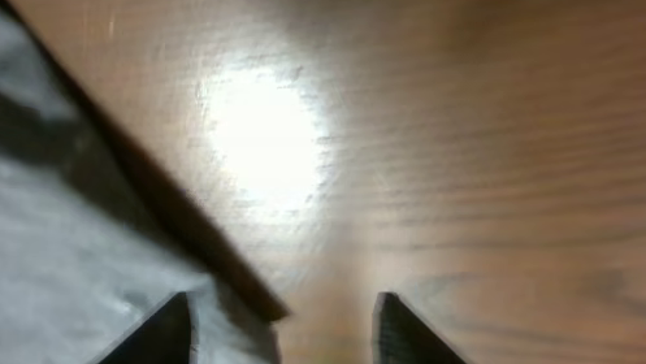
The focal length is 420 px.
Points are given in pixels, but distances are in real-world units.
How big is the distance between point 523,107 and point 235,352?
16.1 cm

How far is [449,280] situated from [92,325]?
171 mm

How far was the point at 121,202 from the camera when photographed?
0.533 ft

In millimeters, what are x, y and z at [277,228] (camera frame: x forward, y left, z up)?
(176, 19, -19)

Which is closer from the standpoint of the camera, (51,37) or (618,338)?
(51,37)

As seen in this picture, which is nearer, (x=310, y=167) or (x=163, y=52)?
(x=163, y=52)

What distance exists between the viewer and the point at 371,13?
0.398ft

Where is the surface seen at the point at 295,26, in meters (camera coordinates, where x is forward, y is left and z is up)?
(0.125, 0.008, 0.046)

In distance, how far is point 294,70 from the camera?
0.437ft

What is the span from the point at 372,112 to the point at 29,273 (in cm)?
16.6

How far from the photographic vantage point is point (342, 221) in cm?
17.2

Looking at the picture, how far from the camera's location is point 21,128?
14.2 cm

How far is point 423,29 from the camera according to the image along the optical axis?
0.405ft

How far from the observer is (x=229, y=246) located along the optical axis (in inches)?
7.26

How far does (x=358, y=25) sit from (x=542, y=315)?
15.6 centimetres

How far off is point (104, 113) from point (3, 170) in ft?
0.137

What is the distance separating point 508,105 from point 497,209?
43 mm

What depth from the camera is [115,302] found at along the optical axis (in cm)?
19.3

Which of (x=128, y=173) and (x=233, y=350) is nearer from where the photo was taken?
(x=128, y=173)

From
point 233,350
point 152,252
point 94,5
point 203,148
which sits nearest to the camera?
point 94,5

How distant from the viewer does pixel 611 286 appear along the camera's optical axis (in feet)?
0.604

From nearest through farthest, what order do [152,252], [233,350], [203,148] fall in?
[203,148] → [152,252] → [233,350]

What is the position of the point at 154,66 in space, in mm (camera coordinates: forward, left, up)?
(134, 56, 38)
